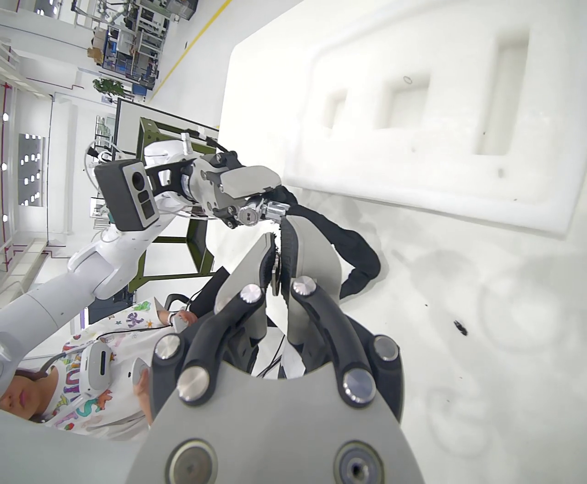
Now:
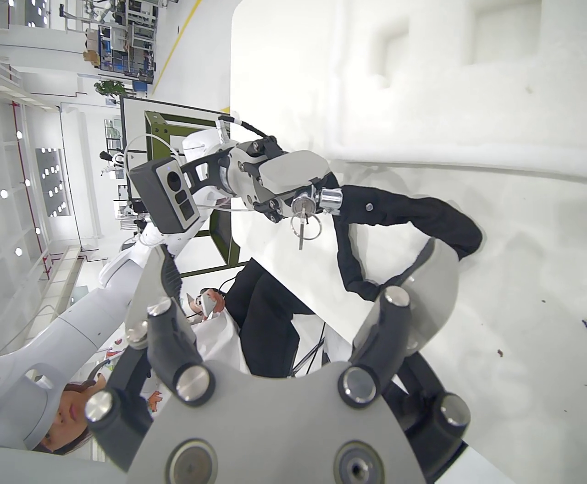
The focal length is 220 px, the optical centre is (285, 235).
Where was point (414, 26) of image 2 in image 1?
[351, 96]
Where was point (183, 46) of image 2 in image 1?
[188, 61]
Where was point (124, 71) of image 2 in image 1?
[126, 73]
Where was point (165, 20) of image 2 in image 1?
[174, 34]
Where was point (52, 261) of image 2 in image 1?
[14, 253]
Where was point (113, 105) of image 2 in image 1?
[109, 103]
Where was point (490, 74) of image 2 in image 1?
[391, 137]
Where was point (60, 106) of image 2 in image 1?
[54, 95]
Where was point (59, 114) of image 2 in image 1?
[51, 103]
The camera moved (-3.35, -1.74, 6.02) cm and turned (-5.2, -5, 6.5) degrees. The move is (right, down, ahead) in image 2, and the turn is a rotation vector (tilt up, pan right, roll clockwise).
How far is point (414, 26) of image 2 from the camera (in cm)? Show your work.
In image 1: (351, 96)
Lens distortion: too large to triangulate
Depth by eye ~ 17.3 cm
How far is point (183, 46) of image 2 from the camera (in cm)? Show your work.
In image 1: (188, 61)
Lens distortion: too large to triangulate
Depth by eye ~ 285.8 cm
